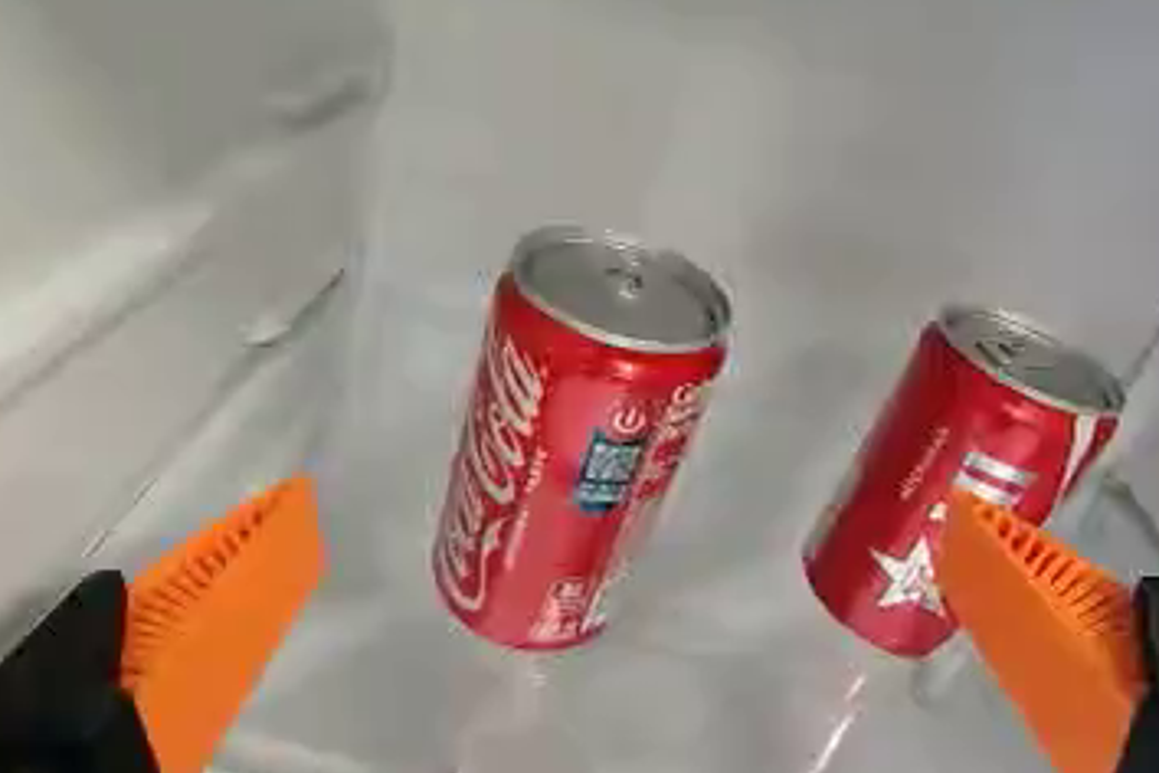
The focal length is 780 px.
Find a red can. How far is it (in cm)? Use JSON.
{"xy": [610, 329], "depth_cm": 16.9}
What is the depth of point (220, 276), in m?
0.226
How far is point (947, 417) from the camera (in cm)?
21.6
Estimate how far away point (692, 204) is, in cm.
33.5
